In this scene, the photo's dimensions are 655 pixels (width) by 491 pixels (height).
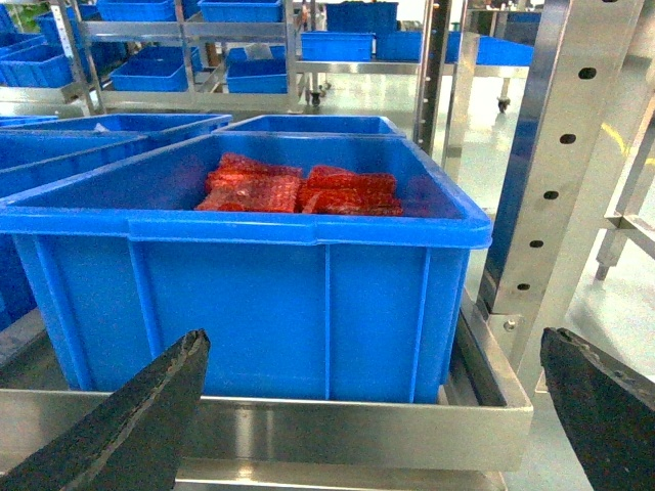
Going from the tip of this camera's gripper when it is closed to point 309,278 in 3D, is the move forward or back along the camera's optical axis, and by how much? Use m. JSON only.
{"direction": "forward", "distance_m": 0.183}

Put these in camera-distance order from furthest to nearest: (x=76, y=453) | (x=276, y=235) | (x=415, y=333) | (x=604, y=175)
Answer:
(x=604, y=175)
(x=415, y=333)
(x=276, y=235)
(x=76, y=453)

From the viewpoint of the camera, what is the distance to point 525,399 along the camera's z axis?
33.2 cm

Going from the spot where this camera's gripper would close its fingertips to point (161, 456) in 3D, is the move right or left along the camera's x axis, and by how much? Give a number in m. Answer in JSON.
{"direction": "left", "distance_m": 0.042}

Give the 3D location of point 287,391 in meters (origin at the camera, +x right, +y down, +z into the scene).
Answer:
(-0.037, 0.110, 0.330)

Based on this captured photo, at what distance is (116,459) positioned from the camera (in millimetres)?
66

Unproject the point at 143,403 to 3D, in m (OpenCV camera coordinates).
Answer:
(-0.034, 0.027, 0.073)

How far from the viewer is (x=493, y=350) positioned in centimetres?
38.1

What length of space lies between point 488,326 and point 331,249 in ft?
0.787

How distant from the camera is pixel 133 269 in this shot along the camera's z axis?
0.927 feet

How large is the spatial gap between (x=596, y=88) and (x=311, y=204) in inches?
13.85

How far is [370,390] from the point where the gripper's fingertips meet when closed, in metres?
0.241

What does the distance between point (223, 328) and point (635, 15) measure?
0.365m

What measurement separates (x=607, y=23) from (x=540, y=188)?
0.124 metres

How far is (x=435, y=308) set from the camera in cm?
29.3

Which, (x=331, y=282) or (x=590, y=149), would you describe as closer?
(x=331, y=282)

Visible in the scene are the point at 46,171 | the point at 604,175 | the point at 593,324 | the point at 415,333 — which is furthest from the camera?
the point at 593,324

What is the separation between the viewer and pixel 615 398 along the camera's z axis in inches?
3.03

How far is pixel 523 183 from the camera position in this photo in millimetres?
355

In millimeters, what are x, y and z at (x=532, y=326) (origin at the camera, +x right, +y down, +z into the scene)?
(211, 76, 436)

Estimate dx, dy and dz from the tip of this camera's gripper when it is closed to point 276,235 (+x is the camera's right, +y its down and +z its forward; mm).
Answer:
(-45, -35, 160)

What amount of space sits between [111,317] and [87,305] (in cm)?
1.9

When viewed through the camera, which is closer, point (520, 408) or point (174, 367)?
point (174, 367)

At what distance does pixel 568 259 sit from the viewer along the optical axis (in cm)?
42.1

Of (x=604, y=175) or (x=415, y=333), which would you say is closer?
(x=415, y=333)

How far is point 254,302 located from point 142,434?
8.81 inches

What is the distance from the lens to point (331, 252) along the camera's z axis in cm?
27.4
